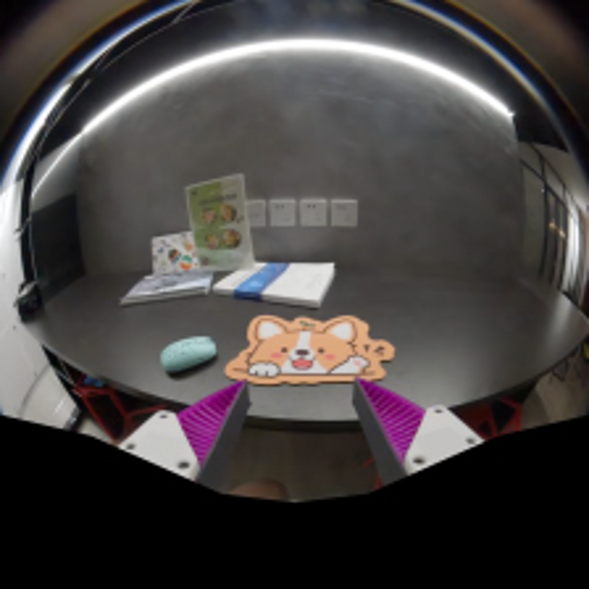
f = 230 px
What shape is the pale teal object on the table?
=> a rounded oval
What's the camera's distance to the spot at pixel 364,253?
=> 783 millimeters
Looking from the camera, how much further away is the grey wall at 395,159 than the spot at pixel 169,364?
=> 309 millimeters
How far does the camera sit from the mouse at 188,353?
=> 339 millimeters
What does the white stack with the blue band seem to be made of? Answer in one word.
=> paper
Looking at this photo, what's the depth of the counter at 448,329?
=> 421 millimeters
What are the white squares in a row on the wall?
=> wall power sockets
